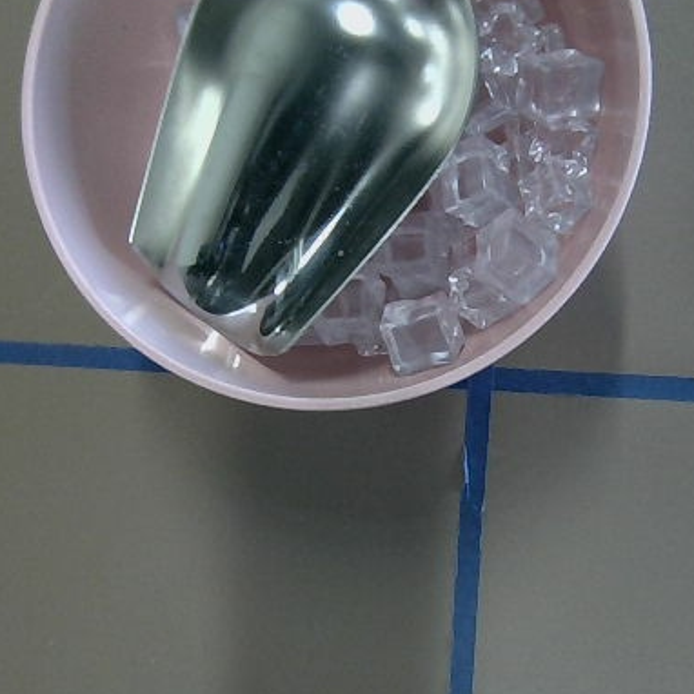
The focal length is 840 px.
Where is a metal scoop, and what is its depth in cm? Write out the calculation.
Location: (320, 99)
Opposite edges: (163, 108), (427, 184)
Size in pixels = sqrt((427 - 163)^2 + (184 - 108)^2) = 275 px
True size: about 9.5 cm
Depth = focal length * true size / size in pixels = 840 * 9.5 / 275 = 29.0 cm
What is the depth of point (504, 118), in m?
0.305
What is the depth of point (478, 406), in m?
0.350
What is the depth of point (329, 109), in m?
0.276
